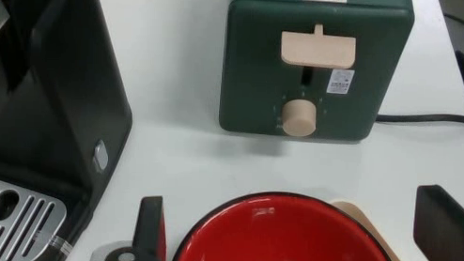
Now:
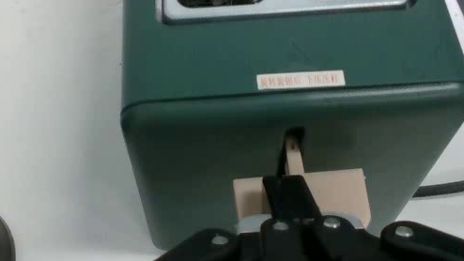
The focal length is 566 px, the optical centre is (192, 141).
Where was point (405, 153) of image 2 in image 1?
[377, 53]
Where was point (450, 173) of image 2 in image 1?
[419, 112]
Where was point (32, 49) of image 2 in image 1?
[150, 7]
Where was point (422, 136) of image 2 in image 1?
[386, 41]
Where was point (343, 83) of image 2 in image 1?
[345, 1]
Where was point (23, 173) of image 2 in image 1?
[138, 77]
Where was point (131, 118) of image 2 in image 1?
[234, 7]
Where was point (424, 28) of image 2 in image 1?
out of view
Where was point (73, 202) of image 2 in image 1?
[169, 98]
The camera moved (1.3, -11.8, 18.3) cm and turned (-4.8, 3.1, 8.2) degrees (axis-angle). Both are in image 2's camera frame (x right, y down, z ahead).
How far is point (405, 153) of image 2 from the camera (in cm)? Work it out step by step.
Same point in image 1: (377, 53)
Lens distortion: small
Corrected for the turn = (377, 53) rotated by (4.8, -3.1, -8.2) degrees = (329, -18)
Disparity in y = -18 − 153 = -171 px
Pixels from centre = -18 − 141 = -159 px
Depth = (focal length × move down − pixels from centre × move ahead) ÷ disparity = (566 × (-11.8) − (-159) × 18.3) ÷ (-171) = (-6678.8 − (-2909.7)) ÷ (-171) = -3769.1 ÷ (-171) = 22.0 cm
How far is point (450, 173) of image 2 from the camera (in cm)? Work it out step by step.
Same point in image 1: (419, 112)
Lens distortion: small
Corrected for the turn = (419, 112) rotated by (4.8, -3.1, -8.2) degrees = (377, 36)
Disparity in y = 36 − 173 = -137 px
Pixels from centre = 36 − 141 = -105 px
Depth = (focal length × move down − pixels from centre × move ahead) ÷ disparity = (566 × (-11.8) − (-105) × 18.3) ÷ (-137) = (-6678.8 − (-1921.5)) ÷ (-137) = -4757.3 ÷ (-137) = 34.7 cm
